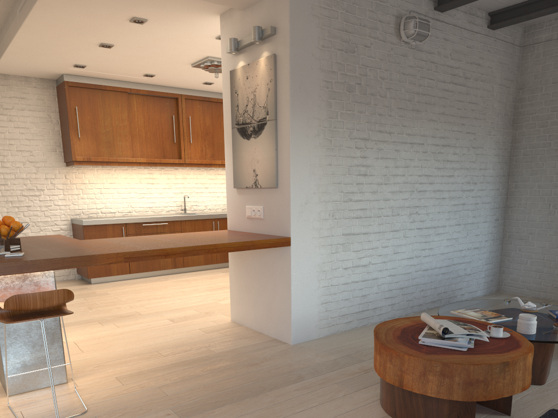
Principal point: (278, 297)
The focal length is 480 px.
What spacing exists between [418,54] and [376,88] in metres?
0.65

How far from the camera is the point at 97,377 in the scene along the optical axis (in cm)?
339

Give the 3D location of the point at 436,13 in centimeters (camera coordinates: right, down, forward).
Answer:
(146, -264, 442)

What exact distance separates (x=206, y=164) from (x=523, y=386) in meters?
6.30

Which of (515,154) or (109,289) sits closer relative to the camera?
(515,154)

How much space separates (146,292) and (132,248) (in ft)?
10.2

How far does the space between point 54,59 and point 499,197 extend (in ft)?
18.0

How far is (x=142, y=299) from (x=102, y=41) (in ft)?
9.28

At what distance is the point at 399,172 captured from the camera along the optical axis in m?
4.49

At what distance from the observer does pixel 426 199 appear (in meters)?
4.80

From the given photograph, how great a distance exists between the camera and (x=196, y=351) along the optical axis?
12.9ft

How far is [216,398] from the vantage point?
303cm

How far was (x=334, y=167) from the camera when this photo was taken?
400 cm

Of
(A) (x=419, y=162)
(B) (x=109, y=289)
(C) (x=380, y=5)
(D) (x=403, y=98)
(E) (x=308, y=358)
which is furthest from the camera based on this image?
(B) (x=109, y=289)

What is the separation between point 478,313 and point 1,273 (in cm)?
305

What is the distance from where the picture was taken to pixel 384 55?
13.5ft

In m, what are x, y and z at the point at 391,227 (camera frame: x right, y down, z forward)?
(1.08, -0.67, 4.56)

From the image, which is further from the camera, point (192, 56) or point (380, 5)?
point (192, 56)

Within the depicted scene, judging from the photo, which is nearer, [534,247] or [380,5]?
[380,5]

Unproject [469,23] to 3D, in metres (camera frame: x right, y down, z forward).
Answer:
(1.91, -2.73, 4.74)

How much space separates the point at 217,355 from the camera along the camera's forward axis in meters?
3.83

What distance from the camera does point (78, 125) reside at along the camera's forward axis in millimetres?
6422

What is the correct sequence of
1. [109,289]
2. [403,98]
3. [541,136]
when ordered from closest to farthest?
[403,98], [541,136], [109,289]
